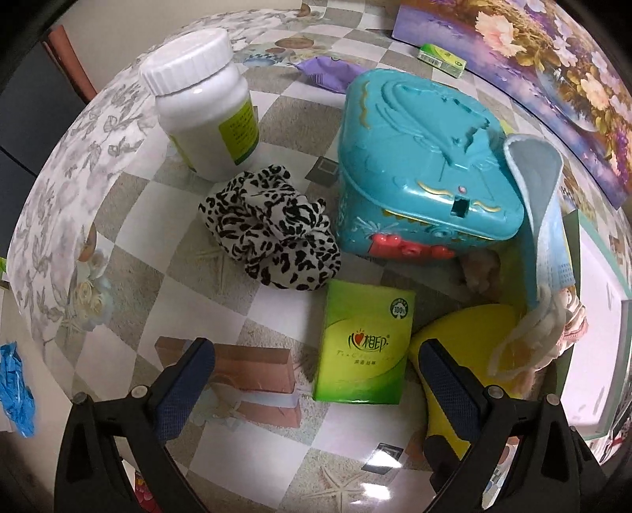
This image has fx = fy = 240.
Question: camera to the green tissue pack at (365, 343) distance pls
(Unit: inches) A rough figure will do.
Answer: 5 in

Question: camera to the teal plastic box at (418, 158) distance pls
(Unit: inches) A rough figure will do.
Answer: 3 in

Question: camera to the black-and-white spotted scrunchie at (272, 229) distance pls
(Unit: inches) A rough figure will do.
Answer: 4 in

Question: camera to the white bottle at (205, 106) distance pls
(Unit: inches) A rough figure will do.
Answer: 4 in

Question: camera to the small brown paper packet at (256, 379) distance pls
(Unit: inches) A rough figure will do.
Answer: 5 in

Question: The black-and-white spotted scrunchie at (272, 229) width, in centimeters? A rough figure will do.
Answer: 5 cm

